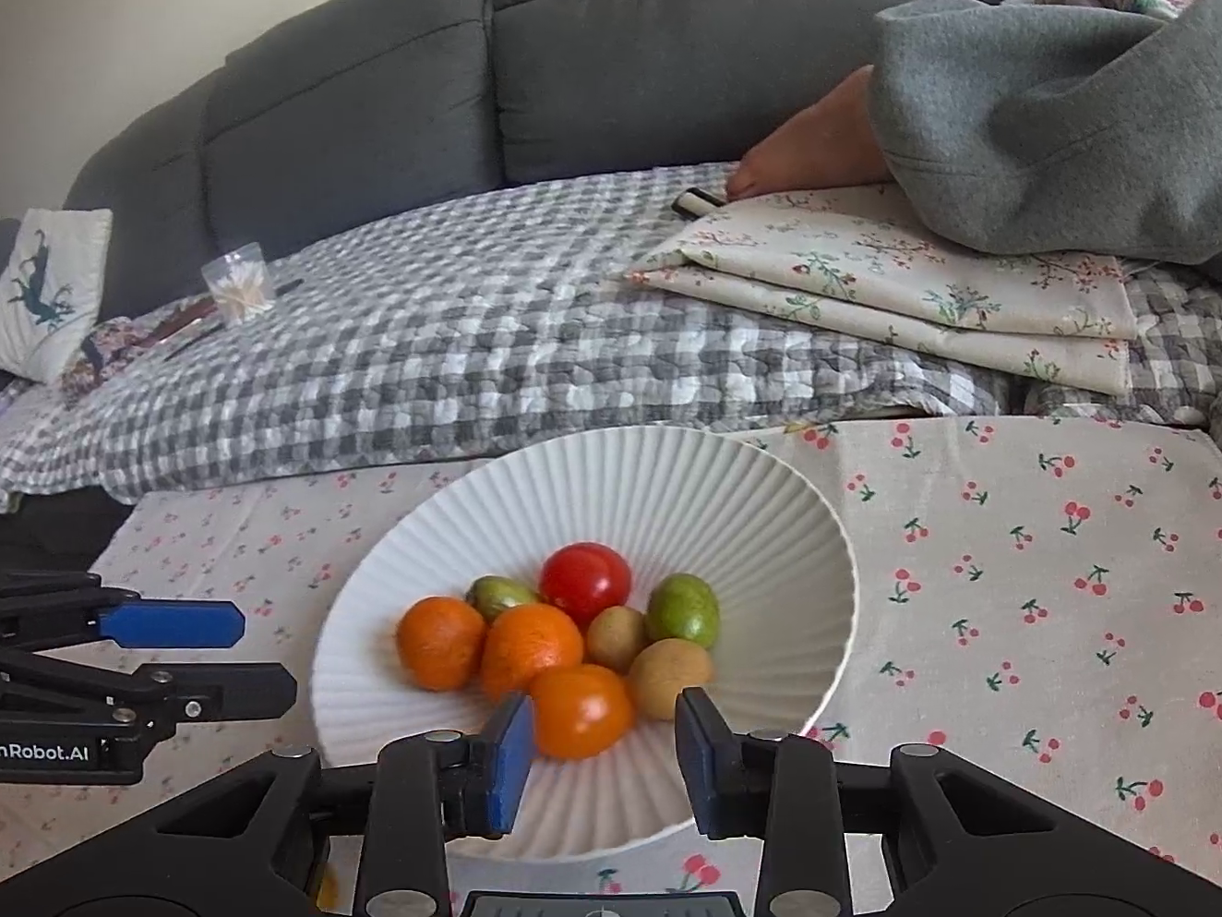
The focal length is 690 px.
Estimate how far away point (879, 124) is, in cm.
36.3
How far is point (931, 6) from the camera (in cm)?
31.6
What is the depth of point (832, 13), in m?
0.573
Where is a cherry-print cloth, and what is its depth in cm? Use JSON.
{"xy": [1077, 609], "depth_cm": 22.7}
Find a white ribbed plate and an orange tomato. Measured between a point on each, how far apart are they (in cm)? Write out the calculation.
White ribbed plate: at (683, 500), depth ≈ 30.7 cm
Orange tomato: at (581, 708), depth ≈ 22.4 cm
Difference across the image ≈ 8.5 cm
Depth difference = 30.7 − 22.4 = 8.3 cm
Straight-line distance = √(difference across the image² + depth difference²) = √(8.5² + 8.3²) = 11.9 cm
